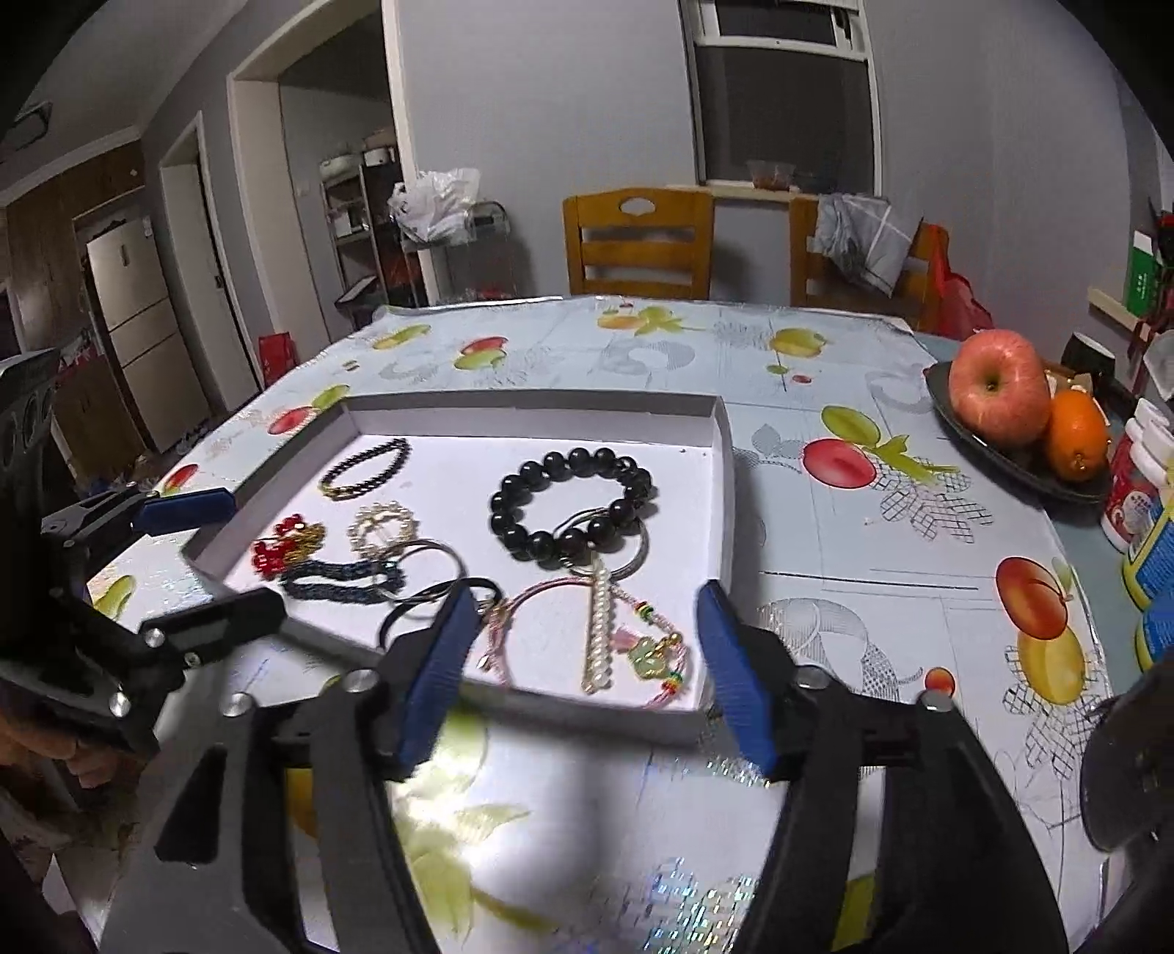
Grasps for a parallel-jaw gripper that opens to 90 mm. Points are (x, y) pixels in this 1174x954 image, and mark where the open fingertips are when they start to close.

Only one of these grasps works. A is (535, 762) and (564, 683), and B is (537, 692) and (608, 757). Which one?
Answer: A

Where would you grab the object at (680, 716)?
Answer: [[564, 759], [580, 693]]

